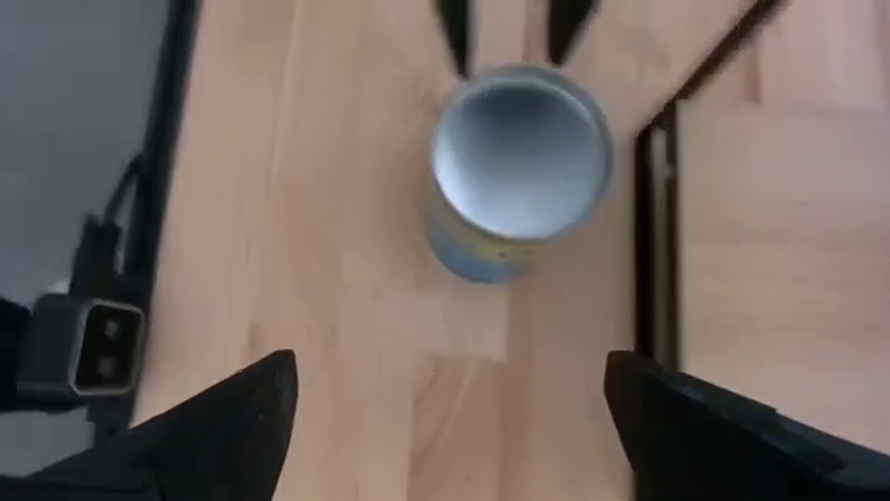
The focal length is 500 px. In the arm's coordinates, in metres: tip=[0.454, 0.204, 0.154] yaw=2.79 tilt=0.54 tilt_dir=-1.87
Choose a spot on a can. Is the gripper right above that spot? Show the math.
Can: pixel (523, 155)
Going straight down, the gripper lands at: (442, 371)
Gap right in the image ≈ 0.024 m
Gap up in the image ≈ 0.070 m
Image right, in the arm's axes = (cos(yaw), sin(yaw)) = (cos(2.79), sin(2.79)) = (-0.939, 0.344)
Image up, in the arm's axes = (-sin(yaw), cos(yaw)) = (-0.344, -0.939)
Move = gap right * image right + gap up * image up = 0.024 * (-0.939, 0.344) + 0.070 * (-0.344, -0.939) = (-0.047, -0.057) m
New position = tip + move = (0.454, 0.204) + (-0.047, -0.057) = (0.407, 0.147) m
Distance to move = sqrt((-0.047)^2 + (-0.057)^2) = 0.074 m
Lined up (within 0.02 m)? 0.074 >= 0.02, so no
